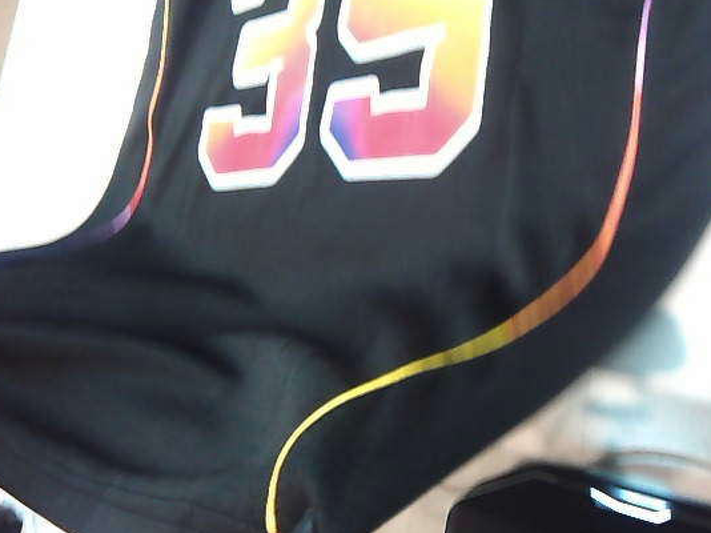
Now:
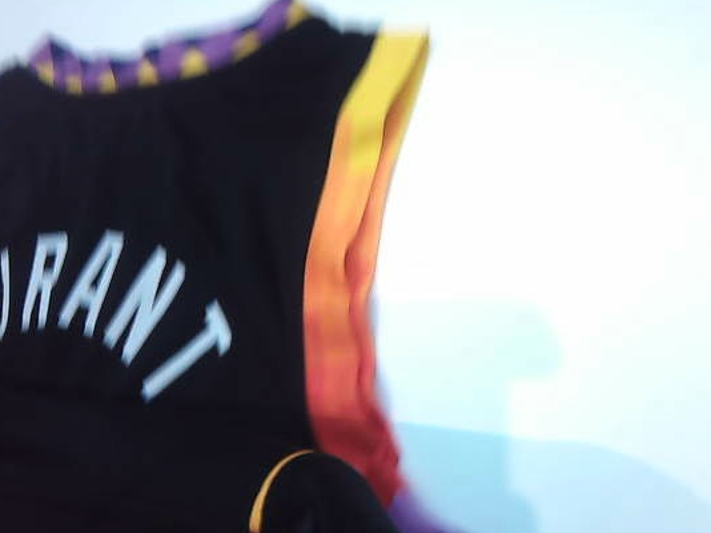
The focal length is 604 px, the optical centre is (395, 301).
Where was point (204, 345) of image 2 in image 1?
out of view
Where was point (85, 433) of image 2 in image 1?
out of view
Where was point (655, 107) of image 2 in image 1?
out of view
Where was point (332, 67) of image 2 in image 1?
out of view
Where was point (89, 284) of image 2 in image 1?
out of view
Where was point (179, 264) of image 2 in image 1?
out of view
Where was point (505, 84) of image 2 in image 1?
out of view
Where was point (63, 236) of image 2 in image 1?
out of view
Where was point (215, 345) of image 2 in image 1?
out of view
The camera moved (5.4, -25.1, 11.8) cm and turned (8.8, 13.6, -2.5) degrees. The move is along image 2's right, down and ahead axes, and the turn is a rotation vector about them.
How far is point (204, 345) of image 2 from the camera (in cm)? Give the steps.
Same point in image 1: out of view, so can't triangulate
Estimated depth ≈ 23.5 cm
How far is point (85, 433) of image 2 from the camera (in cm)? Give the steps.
Same point in image 1: out of view, so can't triangulate
Estimated depth ≈ 24.2 cm
